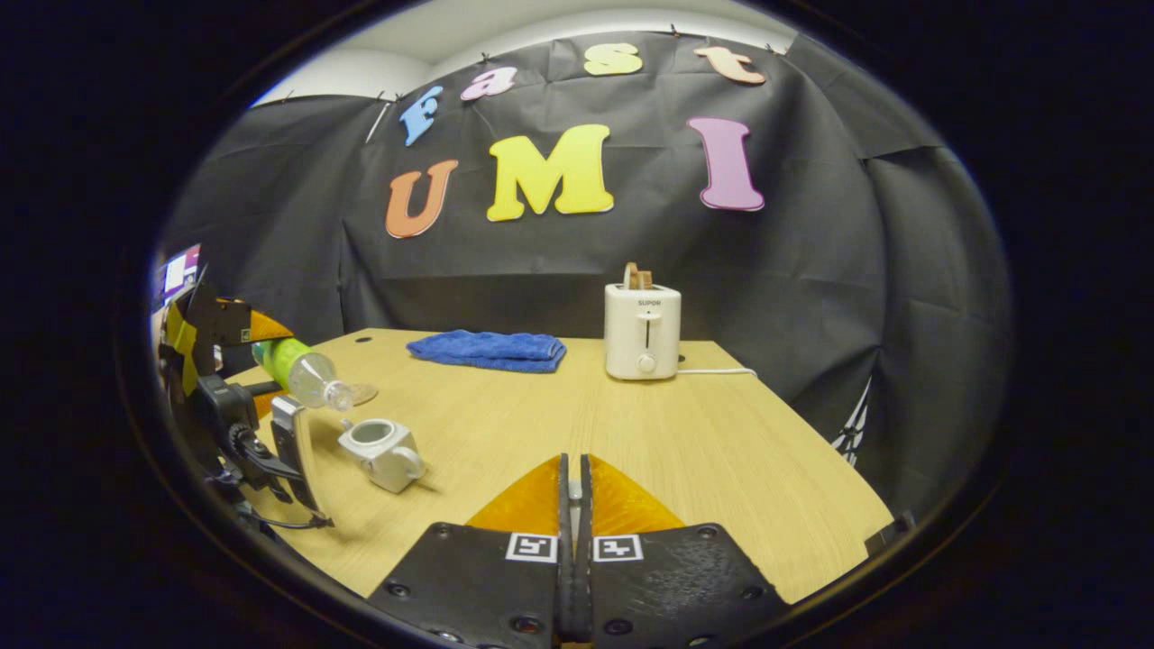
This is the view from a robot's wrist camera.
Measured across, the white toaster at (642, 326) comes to 125 millimeters.
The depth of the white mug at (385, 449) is 177 millimeters.
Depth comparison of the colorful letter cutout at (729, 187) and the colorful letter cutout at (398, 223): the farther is the colorful letter cutout at (398, 223).
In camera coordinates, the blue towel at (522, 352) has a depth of 551 millimeters.
